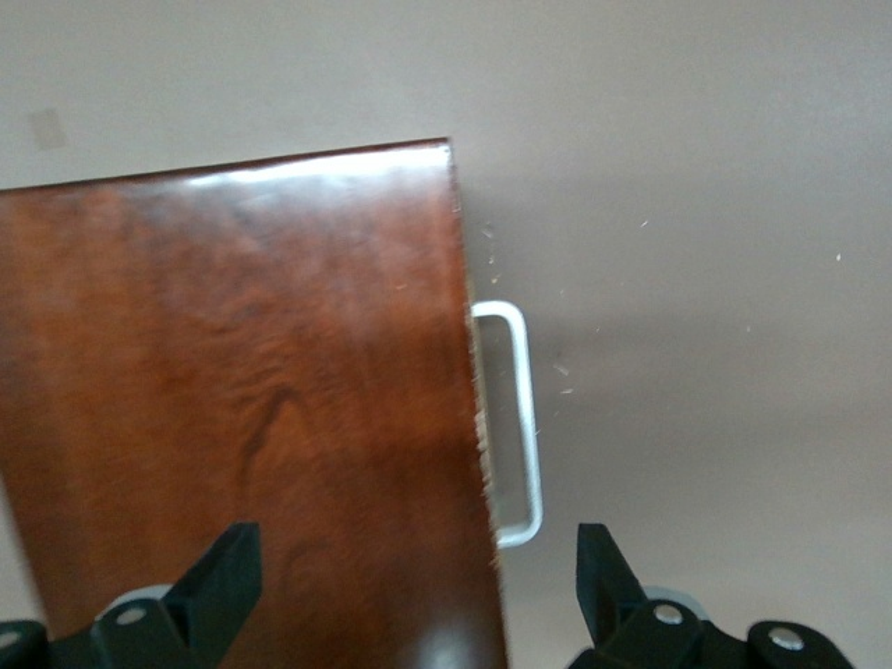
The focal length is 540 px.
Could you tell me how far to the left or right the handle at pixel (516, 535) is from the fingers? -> 75 mm to the right or so.
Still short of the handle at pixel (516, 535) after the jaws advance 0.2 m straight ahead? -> Yes
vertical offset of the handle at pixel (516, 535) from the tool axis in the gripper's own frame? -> Move 162 mm down.
